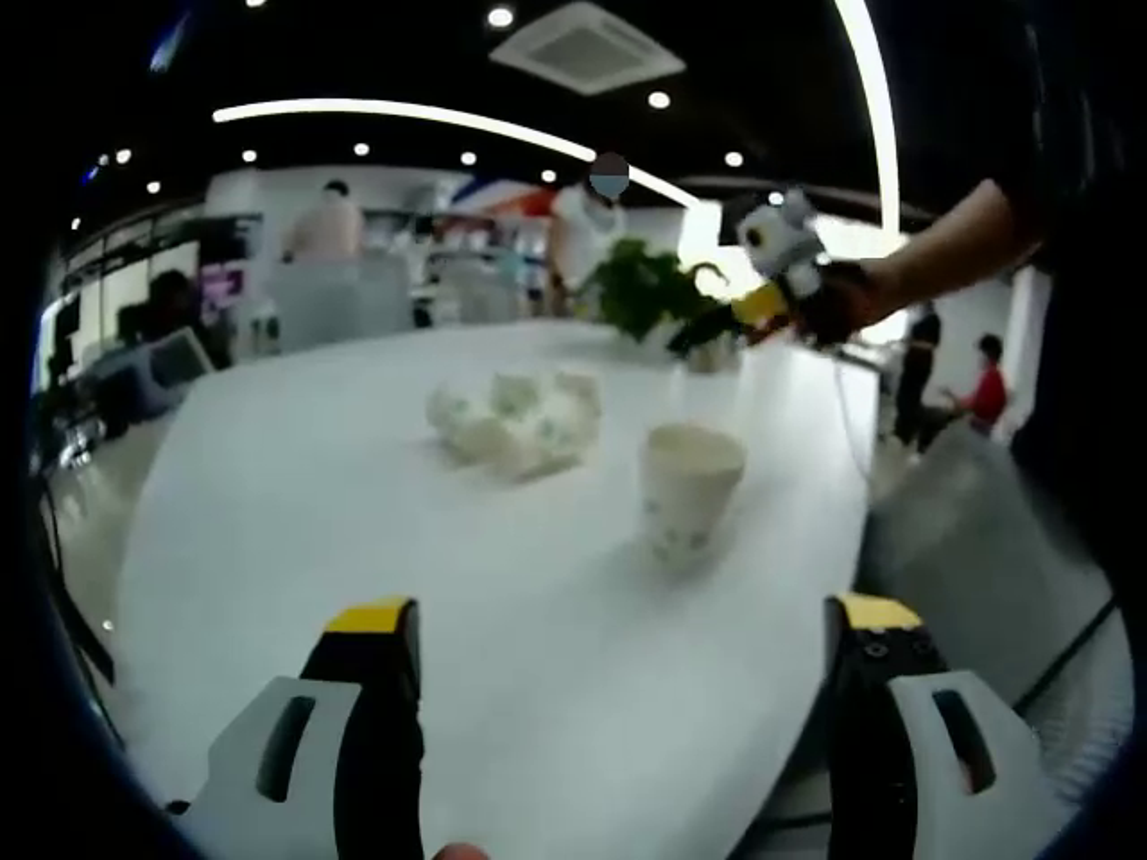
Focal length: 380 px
Cropping away the lower part of the picture bit by bit, which of the green plant or the white paper cup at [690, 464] is the last to remain? The green plant.
Turn the image a quarter turn counterclockwise. Which of the white paper cup or the green plant would then be further left? The green plant.
Starting at the camera, which would the arm touch after the longer straight move, the green plant or the white paper cup? The green plant.
Moving at the same steady speed straight from the camera, which could the gripper reach last, the white paper cup or the green plant? The green plant.
